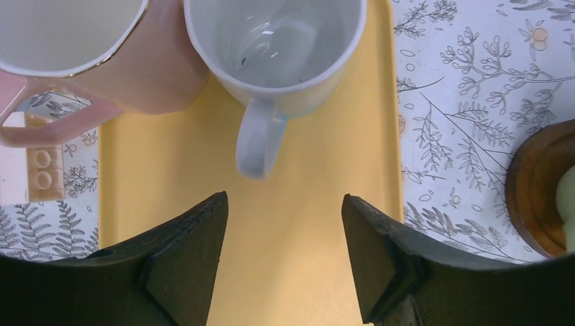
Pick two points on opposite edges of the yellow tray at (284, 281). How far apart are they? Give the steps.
Real span ≈ 22.4 cm
Edge pixels: (99, 166), (399, 162)
Span in pixels = √((399 − 99)² + (166 − 162)²) = 300 px
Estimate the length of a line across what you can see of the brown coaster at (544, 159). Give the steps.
Real span ≈ 8.7 cm
Edge pixels: (532, 246), (545, 127)
Span in pixels = √((545 − 532)² + (246 − 127)²) = 120 px
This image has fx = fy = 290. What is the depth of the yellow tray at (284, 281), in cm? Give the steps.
Depth = focal length × real span ÷ span in pixels = 290 × 22.4 ÷ 300 = 21.7 cm
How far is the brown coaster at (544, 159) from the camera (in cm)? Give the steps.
Depth = focal length × real span ÷ span in pixels = 290 × 8.7 ÷ 120 = 21.0 cm
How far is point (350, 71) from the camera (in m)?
0.223
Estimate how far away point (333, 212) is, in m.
0.219
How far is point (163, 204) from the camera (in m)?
0.223
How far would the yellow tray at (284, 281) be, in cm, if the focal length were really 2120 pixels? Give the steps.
Depth = focal length × real span ÷ span in pixels = 2120 × 22.4 ÷ 300 = 158.3 cm
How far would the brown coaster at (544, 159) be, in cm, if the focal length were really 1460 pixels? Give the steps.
Depth = focal length × real span ÷ span in pixels = 1460 × 8.7 ÷ 120 = 105.8 cm
